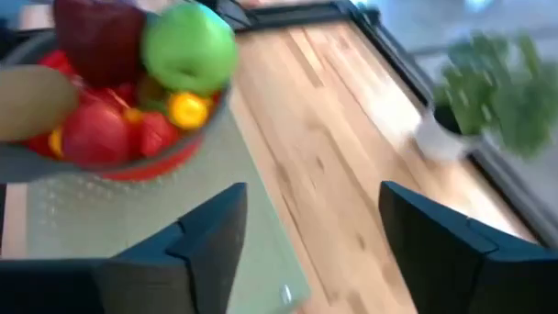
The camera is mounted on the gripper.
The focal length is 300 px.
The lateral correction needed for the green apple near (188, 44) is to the left.
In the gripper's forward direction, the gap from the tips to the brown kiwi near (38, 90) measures 122 mm.
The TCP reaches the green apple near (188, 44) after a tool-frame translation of 92 mm left, 49 mm up and 152 mm forward.
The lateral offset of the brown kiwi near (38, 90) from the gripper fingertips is 197 mm left.
